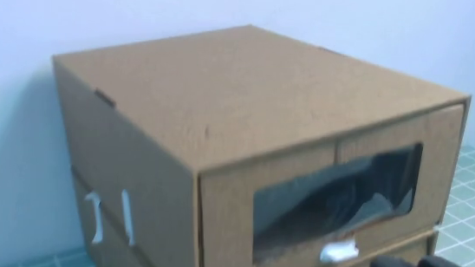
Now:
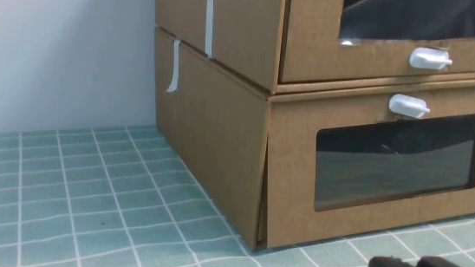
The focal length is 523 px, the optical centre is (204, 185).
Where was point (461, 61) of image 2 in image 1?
[366, 243]
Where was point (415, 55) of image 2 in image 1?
[324, 252]
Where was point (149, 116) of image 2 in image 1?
[78, 240]
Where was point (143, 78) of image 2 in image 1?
[68, 208]
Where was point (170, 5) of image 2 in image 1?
[87, 160]
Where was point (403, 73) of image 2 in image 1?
[316, 266]
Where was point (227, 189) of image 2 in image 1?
out of view
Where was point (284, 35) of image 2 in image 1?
out of view
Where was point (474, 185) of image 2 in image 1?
out of view
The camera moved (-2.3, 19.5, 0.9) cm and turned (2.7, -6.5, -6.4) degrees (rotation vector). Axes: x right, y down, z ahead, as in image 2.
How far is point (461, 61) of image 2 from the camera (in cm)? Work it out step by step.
Same point in image 1: (366, 243)
Lens distortion: small
With the camera's turn undone = (366, 243) rotated by (-2.7, 6.5, 6.4) degrees = (426, 293)
Parallax in y = 293 − 61 = 232 px
Pixels from centre = 293 − 185 = 108 px
Depth = (focal length × move down − pixels from centre × move ahead) / parallax = (523 × 19.5 − 108 × 0.9) / 232 = (10198.5 − 97.2) / 232 = 10101.3 / 232 = 43.5 cm
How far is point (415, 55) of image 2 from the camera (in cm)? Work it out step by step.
Same point in image 1: (324, 252)
Lens distortion: small
With the camera's turn undone = (324, 252) rotated by (-2.7, 6.5, 6.4) degrees = (379, 297)
Parallax in y = 297 − 55 = 242 px
Pixels from centre = 297 − 185 = 112 px
Depth = (focal length × move down − pixels from centre × move ahead) / parallax = (523 × 19.5 − 112 × 0.9) / 242 = (10198.5 − 100.8) / 242 = 10097.7 / 242 = 41.7 cm
